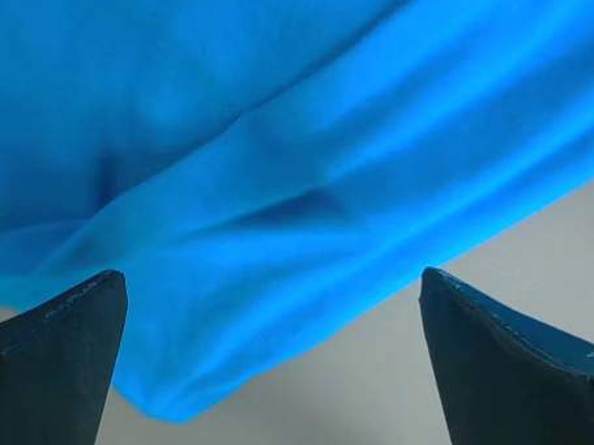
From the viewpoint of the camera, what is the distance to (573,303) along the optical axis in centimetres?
21.7

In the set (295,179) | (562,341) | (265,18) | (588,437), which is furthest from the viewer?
(295,179)

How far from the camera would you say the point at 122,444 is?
0.24 metres

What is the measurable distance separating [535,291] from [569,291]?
14 mm

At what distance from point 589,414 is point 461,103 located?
0.356 feet

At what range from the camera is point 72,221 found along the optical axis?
169 mm

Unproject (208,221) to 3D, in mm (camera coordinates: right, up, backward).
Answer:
(-29, 0, -165)

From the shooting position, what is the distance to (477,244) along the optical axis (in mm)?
183

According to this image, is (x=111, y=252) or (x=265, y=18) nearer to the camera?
(x=265, y=18)

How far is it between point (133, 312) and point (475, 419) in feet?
0.42

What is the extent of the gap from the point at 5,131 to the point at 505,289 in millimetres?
191

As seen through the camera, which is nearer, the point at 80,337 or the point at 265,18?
the point at 80,337

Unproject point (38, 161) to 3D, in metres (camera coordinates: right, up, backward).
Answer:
(-0.083, 0.020, -0.158)

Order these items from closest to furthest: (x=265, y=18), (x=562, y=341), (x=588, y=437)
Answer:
(x=588, y=437) → (x=562, y=341) → (x=265, y=18)

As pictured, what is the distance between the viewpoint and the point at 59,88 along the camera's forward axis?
14.7 cm

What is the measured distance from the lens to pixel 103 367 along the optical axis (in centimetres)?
12.8

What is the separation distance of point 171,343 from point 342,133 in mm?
105

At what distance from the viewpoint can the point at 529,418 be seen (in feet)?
0.29

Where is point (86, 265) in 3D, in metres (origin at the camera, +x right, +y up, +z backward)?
(-0.072, -0.015, -0.171)

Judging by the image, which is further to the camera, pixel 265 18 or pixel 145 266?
pixel 145 266

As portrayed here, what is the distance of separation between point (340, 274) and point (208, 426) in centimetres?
11.2

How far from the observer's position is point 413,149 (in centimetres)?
16.6

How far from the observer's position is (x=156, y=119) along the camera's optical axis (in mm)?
153
